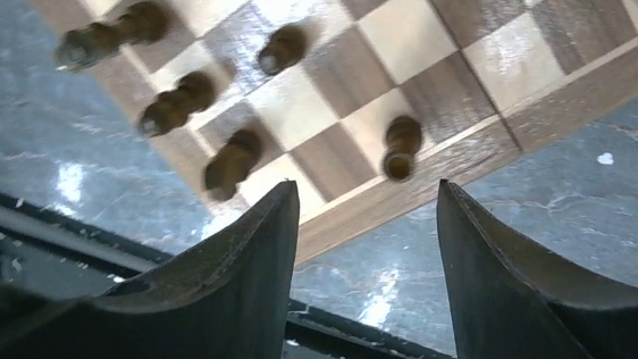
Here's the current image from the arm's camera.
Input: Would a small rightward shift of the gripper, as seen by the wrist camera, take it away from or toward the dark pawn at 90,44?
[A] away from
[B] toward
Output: [A] away from
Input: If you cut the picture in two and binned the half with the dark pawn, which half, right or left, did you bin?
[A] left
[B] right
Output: [A] left
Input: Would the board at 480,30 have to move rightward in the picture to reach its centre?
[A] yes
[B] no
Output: [B] no
